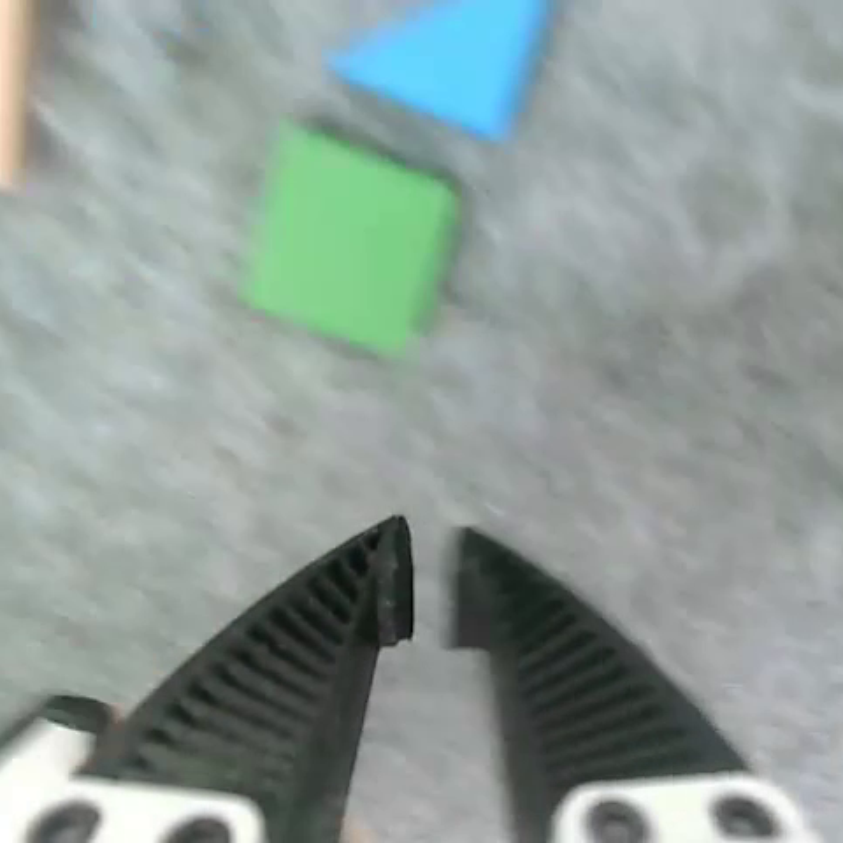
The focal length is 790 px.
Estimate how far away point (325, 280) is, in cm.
16.1
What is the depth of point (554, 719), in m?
0.090
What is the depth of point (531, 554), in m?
0.191
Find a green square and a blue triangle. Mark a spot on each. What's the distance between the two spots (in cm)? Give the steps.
Green square: at (353, 227), depth: about 15.7 cm
Blue triangle: at (455, 62), depth: about 14.8 cm
Offset in the image plane: about 3.5 cm
Depth offset = 15.7 - 14.8 = 0.9 cm
Total distance = sqrt(offset in the image plane^2 + depth offset^2) = sqrt(3.5^2 + 0.9^2) = 3.6 cm
